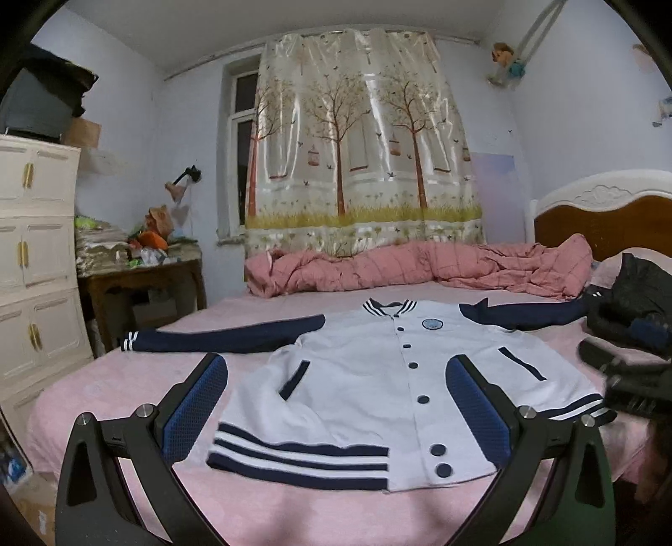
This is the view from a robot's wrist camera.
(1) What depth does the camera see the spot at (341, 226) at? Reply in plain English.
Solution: The camera is separated from the spot at (341, 226) by 1.57 meters.
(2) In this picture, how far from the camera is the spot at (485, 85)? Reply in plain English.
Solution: Looking through the camera, the spot at (485, 85) is about 1.34 meters away.
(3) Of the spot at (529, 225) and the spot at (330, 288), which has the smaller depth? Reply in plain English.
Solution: Of the spot at (330, 288) and the spot at (529, 225), the one nearer the lens is the spot at (330, 288).
